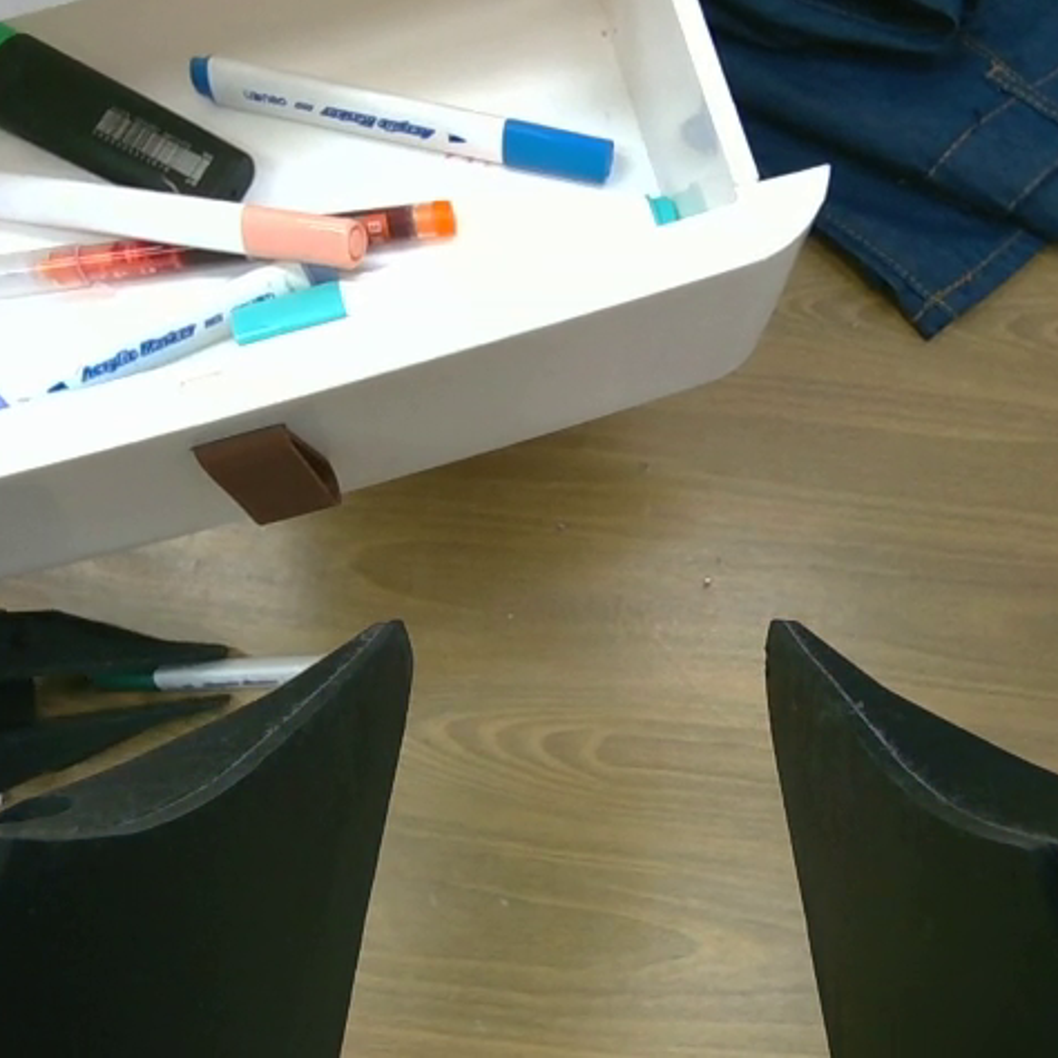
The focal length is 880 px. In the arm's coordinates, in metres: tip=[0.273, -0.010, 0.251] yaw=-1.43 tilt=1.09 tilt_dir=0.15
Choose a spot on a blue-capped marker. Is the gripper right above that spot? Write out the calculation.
Blue-capped marker: at (521, 143)
Spot straight below the gripper: (614, 694)
Error right in the picture ≈ -0.021 m
Error up in the picture ≈ 0.144 m
Picture right, in the arm's axes = (cos(yaw), sin(yaw)) = (cos(-1.43), sin(-1.43)) = (0.140, -0.990)
Picture up, in the arm's axes = (-sin(yaw), cos(yaw)) = (0.990, 0.140)
Move = error right × picture right + error up × picture up = -0.021 × (0.140, -0.990) + 0.144 × (0.990, 0.140) = (0.140, 0.041) m
Goal = tip + move = (0.273, -0.010) + (0.140, 0.041) = (0.413, 0.031) m
Length of the move = √(0.140² + 0.041²) = 0.146 m
Lined up (within 0.02 m)? 0.146 ≥ 0.02, so no
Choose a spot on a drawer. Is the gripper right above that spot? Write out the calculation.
Drawer: at (565, 311)
Spot straight below the gripper: (614, 694)
Error right in the picture ≈ -0.005 m
Error up in the picture ≈ 0.067 m
Picture right, in the arm's axes = (cos(yaw), sin(yaw)) = (cos(-1.43), sin(-1.43)) = (0.140, -0.990)
Picture up, in the arm's axes = (-sin(yaw), cos(yaw)) = (0.990, 0.140)
Move = error right × picture right + error up × picture up = -0.005 × (0.140, -0.990) + 0.067 × (0.990, 0.140) = (0.066, 0.014) m
Goal = tip + move = (0.273, -0.010) + (0.066, 0.014) = (0.339, 0.004) m
Length of the move = √(0.066² + 0.014²) = 0.067 m
Lined up (within 0.02 m)? 0.067 ≥ 0.02, so no
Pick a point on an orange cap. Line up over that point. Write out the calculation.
Orange cap: at (273, 233)
Spot straight below the gripper: (614, 694)
Error right in the picture ≈ -0.083 m
Error up in the picture ≈ 0.111 m
Picture right, in the arm's axes = (cos(yaw), sin(yaw)) = (cos(-1.43), sin(-1.43)) = (0.140, -0.990)
Picture up, in the arm's axes = (-sin(yaw), cos(yaw)) = (0.990, 0.140)
Move = error right × picture right + error up × picture up = -0.083 × (0.140, -0.990) + 0.111 × (0.990, 0.140) = (0.098, 0.098) m
Goal = tip + move = (0.273, -0.010) + (0.098, 0.098) = (0.371, 0.088) m
Length of the move = √(0.098² + 0.098²) = 0.139 m
Lined up before the move (within 0.02 m)? 0.139 ≥ 0.02, so no
